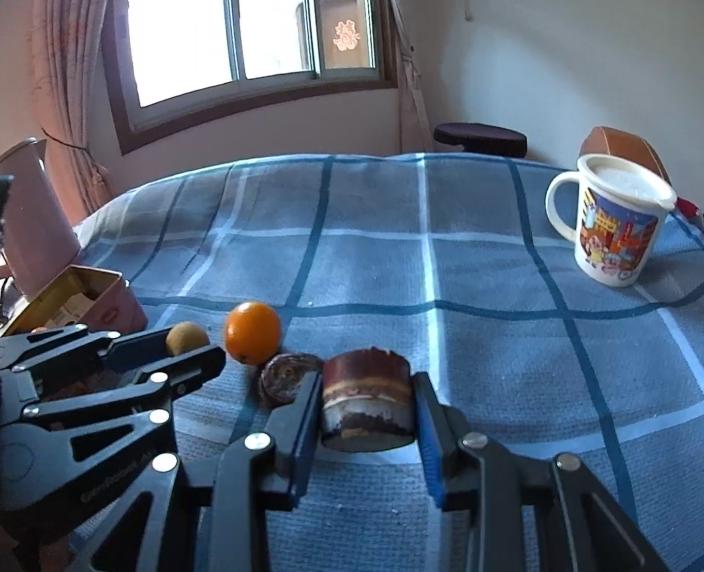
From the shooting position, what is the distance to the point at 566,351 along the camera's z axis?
0.554ft

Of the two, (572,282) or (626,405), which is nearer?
(626,405)

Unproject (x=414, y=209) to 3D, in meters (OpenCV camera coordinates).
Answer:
(0.062, -0.076, 0.305)

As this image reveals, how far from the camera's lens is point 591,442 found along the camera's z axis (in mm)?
117

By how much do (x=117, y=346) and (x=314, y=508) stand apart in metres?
0.125

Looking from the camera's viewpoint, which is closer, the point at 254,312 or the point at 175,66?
the point at 254,312

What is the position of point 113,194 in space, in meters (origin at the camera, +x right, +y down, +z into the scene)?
(-0.810, -0.318, 0.814)

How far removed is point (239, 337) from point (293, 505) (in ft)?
0.412

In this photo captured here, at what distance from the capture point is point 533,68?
154.2cm

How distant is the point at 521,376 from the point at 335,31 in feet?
7.244

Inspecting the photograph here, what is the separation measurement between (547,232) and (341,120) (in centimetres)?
173.5

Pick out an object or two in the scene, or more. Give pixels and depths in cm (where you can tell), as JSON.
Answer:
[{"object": "tan fruit", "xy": [186, 339], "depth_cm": 15.1}, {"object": "pink kettle", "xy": [27, 221]}, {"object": "dark fruit", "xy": [286, 376], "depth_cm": 15.1}, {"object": "brown layered cake-like cylinder", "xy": [365, 398], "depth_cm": 9.5}, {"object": "tin", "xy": [76, 299]}]

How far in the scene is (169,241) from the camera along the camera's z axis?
0.335 m

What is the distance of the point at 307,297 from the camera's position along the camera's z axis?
0.782ft

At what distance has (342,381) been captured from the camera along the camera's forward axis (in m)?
0.101

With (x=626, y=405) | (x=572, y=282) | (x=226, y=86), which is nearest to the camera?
(x=626, y=405)

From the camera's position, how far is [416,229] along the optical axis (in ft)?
0.977

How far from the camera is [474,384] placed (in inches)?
6.18
